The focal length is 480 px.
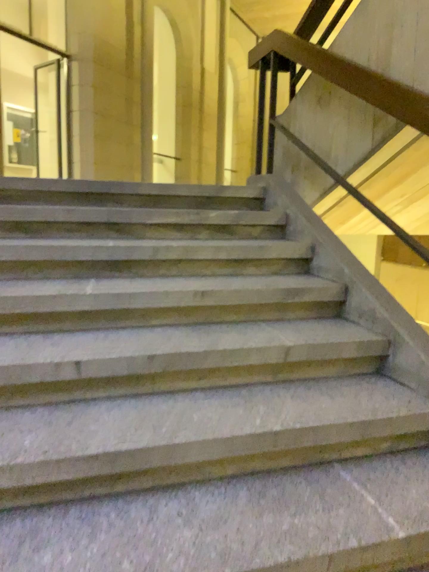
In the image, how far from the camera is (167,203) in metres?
2.86

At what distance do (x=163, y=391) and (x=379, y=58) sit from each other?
1795 mm

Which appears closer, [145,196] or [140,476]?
[140,476]

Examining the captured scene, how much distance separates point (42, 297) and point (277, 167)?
2.09 m

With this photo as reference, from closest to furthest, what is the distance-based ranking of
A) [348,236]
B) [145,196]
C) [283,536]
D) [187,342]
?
[283,536], [187,342], [348,236], [145,196]

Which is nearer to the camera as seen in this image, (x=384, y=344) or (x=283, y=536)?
(x=283, y=536)

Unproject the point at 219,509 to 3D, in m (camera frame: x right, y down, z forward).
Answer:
(0.01, 0.61, 1.27)

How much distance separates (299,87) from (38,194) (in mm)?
1814

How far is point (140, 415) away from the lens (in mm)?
1465

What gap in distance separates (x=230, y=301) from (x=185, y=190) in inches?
53.6

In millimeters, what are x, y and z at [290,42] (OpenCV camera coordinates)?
(454, -1401, 2830)

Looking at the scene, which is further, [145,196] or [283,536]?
[145,196]

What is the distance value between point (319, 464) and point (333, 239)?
1.23 meters

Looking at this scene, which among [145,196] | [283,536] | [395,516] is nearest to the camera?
[283,536]

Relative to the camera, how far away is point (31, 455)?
4.16ft

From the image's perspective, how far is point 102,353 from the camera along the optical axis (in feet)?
5.39

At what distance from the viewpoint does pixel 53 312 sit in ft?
5.99

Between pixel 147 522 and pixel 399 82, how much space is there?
77.9 inches

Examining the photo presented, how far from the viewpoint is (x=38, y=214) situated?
235 cm

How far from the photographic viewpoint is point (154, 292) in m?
1.90

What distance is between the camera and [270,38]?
3.06m

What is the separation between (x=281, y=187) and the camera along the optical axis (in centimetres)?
314

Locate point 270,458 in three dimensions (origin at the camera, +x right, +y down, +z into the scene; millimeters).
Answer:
(174, 547, 1469)
